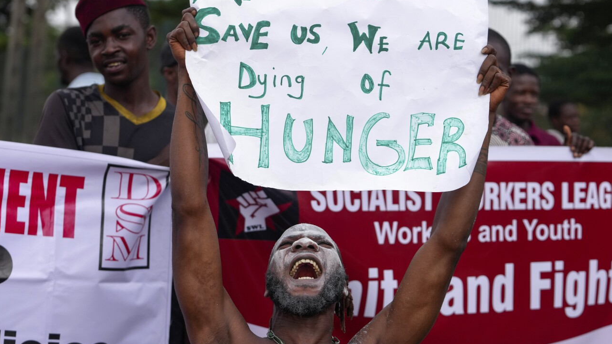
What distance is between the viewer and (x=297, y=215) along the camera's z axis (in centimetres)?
375

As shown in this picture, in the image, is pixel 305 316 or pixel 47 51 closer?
pixel 305 316

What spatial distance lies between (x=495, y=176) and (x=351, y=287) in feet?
3.17

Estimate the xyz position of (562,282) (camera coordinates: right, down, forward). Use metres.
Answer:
(1.34, 0.58, 3.93)

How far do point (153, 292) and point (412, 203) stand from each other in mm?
1370

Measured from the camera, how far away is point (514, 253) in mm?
3918

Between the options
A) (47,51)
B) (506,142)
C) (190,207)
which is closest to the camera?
(190,207)

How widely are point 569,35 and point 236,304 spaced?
703 cm

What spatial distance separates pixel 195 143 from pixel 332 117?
1.74ft

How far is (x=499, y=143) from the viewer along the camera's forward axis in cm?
425

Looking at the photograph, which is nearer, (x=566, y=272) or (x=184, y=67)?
(x=184, y=67)

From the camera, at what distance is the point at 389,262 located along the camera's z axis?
3.82 metres

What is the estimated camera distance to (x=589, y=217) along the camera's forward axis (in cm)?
401

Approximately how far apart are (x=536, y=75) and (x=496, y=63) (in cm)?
266

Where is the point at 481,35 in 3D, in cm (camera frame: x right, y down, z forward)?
(69, -53, 294)

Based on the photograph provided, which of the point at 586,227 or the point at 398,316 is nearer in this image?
the point at 398,316

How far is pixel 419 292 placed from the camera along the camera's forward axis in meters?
2.99

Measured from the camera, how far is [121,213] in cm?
355

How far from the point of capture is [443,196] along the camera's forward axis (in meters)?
3.11

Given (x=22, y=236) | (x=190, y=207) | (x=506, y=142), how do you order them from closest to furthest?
(x=190, y=207)
(x=22, y=236)
(x=506, y=142)

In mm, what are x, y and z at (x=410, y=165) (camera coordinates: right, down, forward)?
(400, -27, 2877)

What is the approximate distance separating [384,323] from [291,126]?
2.93 ft

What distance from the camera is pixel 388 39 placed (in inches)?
116
